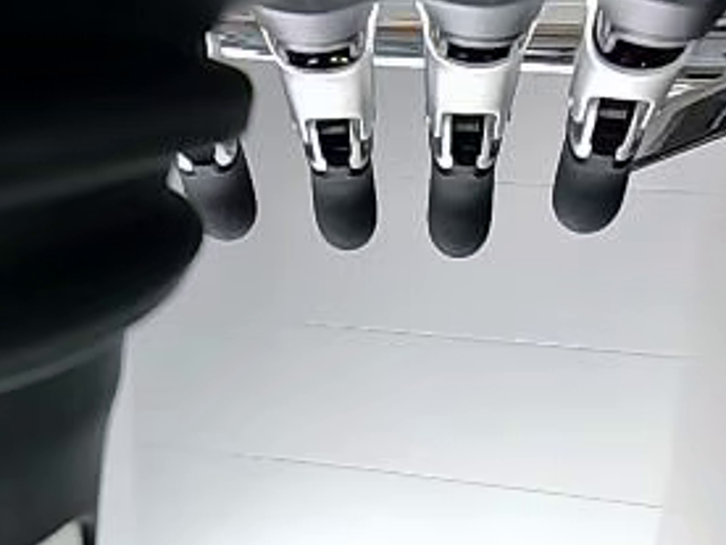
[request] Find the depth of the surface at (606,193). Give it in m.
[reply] Approx. 0.180 m.
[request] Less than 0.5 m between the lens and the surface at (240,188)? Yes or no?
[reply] Yes.
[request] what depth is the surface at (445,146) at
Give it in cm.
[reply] Approx. 17.5 cm.
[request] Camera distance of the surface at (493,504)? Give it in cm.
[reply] Approx. 182.1 cm.
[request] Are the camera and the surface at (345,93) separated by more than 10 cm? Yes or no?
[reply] Yes.
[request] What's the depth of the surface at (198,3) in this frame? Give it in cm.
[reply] Approx. 6.1 cm.
